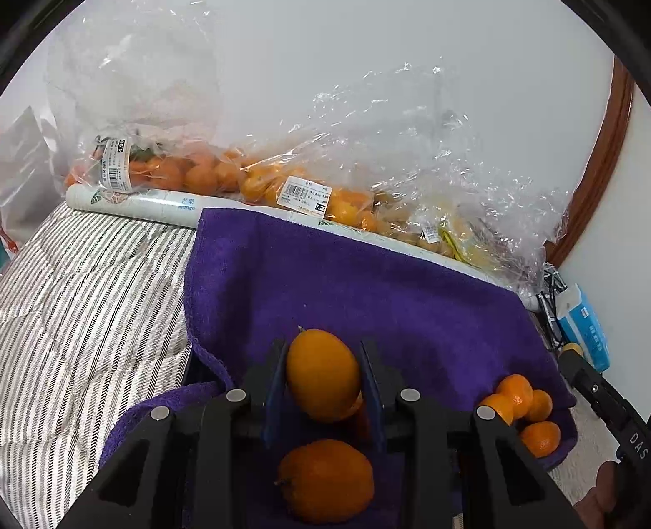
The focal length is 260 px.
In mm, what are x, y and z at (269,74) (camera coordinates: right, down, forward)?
(-64, -222, 232)

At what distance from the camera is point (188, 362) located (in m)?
0.101

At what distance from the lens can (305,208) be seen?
10.60 inches

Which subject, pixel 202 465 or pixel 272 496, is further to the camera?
pixel 272 496

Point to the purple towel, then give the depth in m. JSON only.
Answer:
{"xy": [368, 284], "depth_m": 0.222}

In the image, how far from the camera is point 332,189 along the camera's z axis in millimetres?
281

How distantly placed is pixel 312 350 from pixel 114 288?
16.5cm

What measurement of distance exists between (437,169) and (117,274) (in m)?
0.371

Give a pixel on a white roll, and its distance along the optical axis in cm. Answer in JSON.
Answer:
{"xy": [139, 203], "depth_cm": 19.4}

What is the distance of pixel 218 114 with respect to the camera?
0.251 metres

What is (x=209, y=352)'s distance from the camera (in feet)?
0.339

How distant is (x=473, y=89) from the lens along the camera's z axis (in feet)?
0.904

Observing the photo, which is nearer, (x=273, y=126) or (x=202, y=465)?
(x=202, y=465)

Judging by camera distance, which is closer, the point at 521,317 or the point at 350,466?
the point at 350,466

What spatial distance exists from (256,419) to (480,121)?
46.0cm

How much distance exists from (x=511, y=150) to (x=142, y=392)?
57.4 cm

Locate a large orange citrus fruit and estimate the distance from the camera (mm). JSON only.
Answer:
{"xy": [322, 374], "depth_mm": 93}

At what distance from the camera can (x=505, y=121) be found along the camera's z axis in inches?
12.03

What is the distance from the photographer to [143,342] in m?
0.129

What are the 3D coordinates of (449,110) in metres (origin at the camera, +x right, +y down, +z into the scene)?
(0.185, -0.235, 0.302)
